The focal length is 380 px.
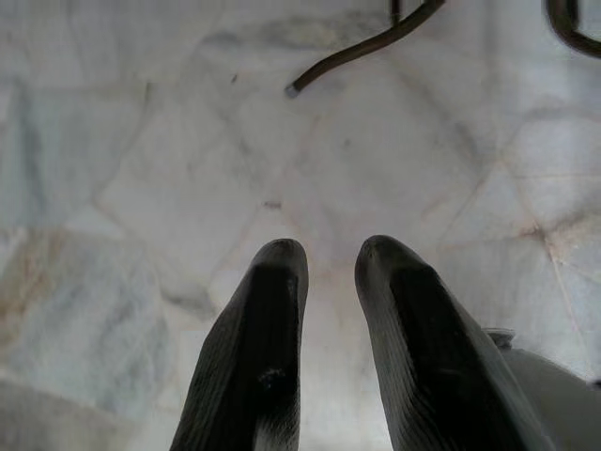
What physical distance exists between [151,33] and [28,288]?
62.7 centimetres

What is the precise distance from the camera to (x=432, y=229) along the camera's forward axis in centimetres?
66.9

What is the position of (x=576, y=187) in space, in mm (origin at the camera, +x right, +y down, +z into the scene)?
(460, -64, 641)

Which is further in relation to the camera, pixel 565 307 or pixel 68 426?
pixel 68 426

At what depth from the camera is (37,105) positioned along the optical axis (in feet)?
2.863

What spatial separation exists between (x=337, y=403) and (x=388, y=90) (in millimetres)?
591

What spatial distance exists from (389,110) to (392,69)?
9.8 cm

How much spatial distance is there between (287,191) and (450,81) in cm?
37.4

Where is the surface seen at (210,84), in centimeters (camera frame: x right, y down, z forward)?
(-20.1, -30.6, 82.5)

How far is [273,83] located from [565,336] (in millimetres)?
710

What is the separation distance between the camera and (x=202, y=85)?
82.6 cm

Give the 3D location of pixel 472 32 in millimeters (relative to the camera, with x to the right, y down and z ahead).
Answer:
(333, -381, 748)

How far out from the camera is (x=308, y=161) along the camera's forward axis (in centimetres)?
75.0

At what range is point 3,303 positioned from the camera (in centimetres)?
83.7

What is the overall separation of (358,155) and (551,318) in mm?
426

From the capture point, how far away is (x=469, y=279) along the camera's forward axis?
2.121 ft

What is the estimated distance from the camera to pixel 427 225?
671mm

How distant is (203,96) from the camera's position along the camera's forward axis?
82.3 centimetres

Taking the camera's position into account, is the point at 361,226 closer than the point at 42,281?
Yes

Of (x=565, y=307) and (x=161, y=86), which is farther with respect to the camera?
(x=161, y=86)

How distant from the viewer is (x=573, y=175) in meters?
0.645
